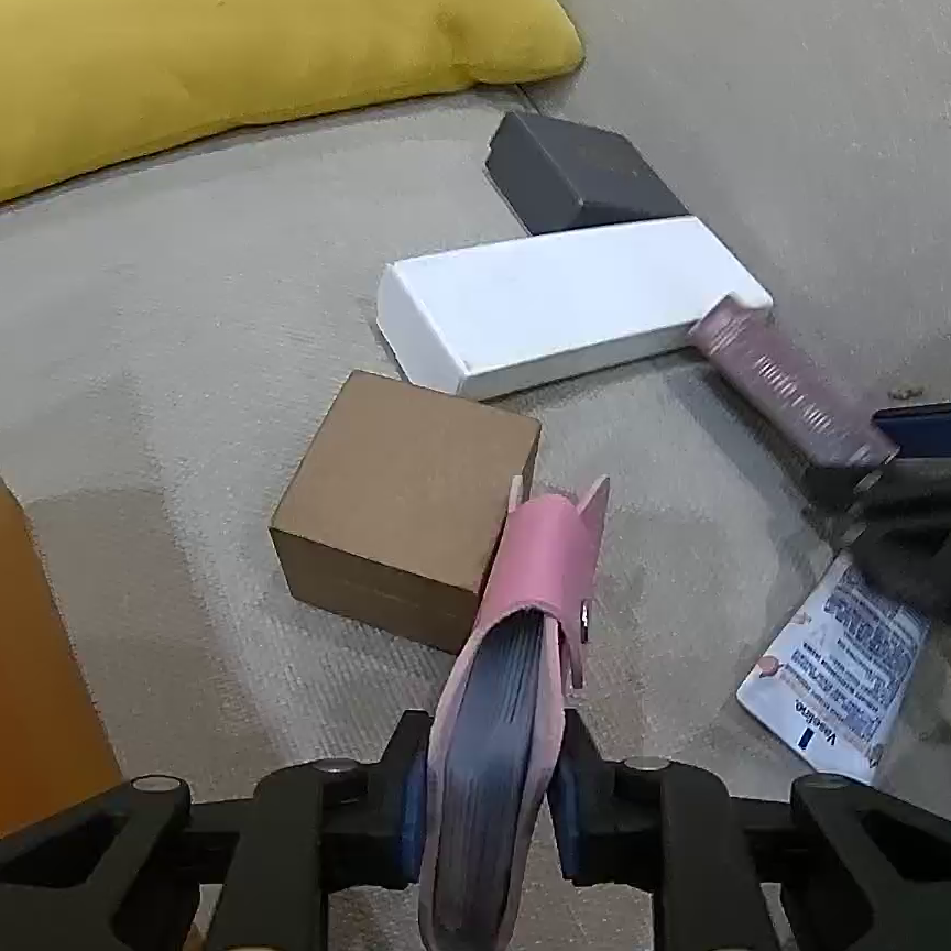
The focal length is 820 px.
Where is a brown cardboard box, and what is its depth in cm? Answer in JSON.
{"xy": [395, 502], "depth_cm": 20.1}
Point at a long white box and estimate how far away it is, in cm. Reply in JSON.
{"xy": [500, 318], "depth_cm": 25.2}
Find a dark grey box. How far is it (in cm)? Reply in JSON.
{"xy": [560, 174], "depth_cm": 30.0}
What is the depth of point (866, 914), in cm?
6.9
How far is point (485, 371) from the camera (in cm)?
24.6
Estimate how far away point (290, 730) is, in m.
0.213
